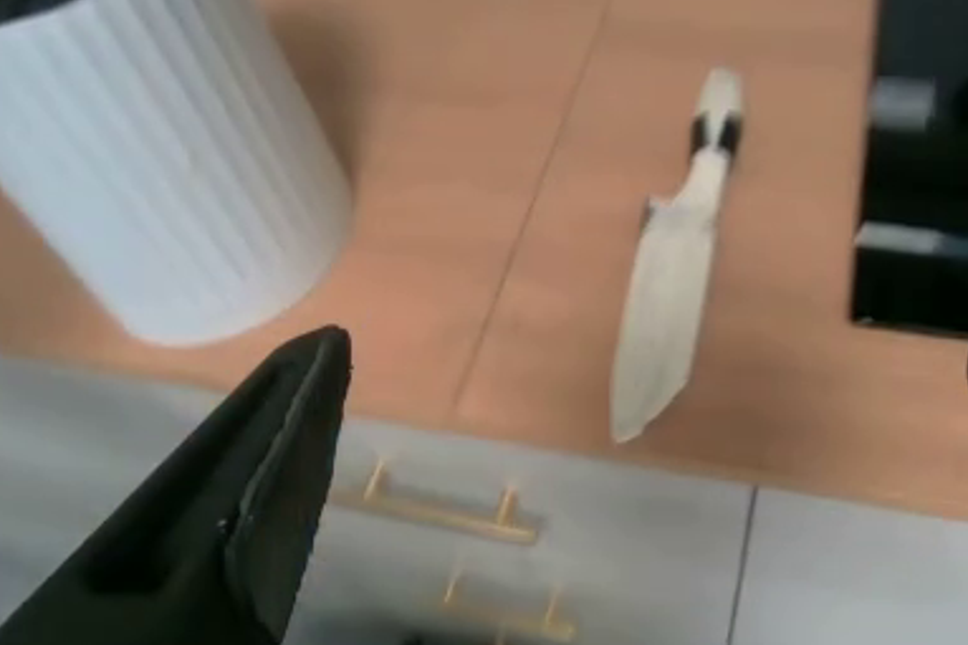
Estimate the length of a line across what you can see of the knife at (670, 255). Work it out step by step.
Physical size ≈ 3.9 cm
Opposite edges: (637, 249), (711, 264)
Size in the image = √((711 − 637)² + (264 − 249)²) = 76 px
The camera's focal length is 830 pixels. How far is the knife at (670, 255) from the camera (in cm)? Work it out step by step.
Depth = focal length × physical size / size in the image = 830 × 3.9 / 76 = 42.6 cm
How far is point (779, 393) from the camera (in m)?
0.384
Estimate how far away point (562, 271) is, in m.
0.429
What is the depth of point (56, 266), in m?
0.463
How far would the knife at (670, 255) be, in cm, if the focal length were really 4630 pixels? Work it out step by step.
Depth = focal length × physical size / size in the image = 4630 × 3.9 / 76 = 237.6 cm
